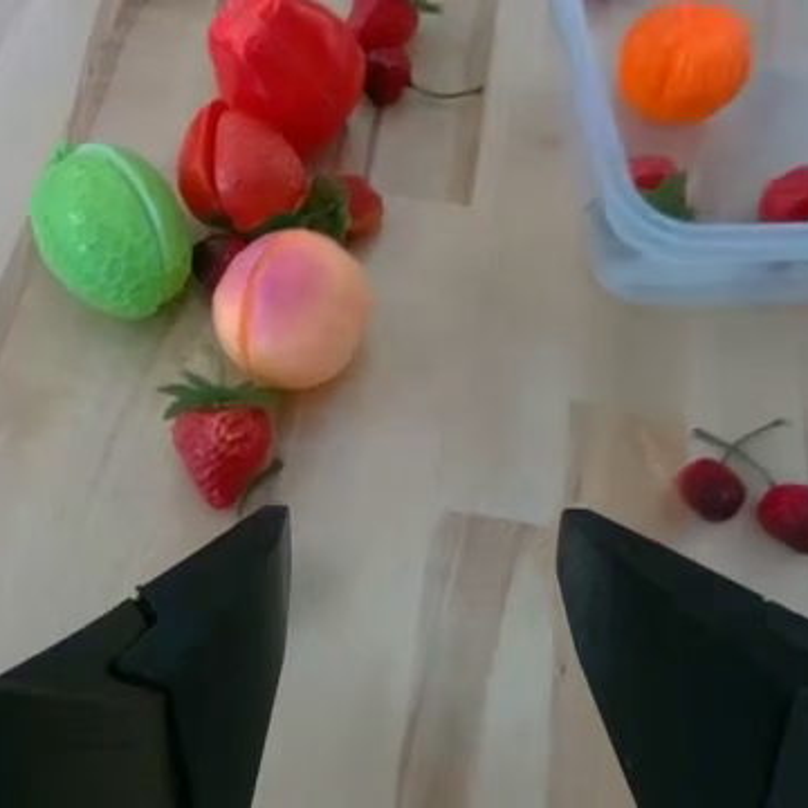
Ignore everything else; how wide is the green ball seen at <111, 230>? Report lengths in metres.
0.06 m
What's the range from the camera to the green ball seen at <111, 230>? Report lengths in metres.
0.24 m
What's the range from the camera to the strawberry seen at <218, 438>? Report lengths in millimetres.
231 mm
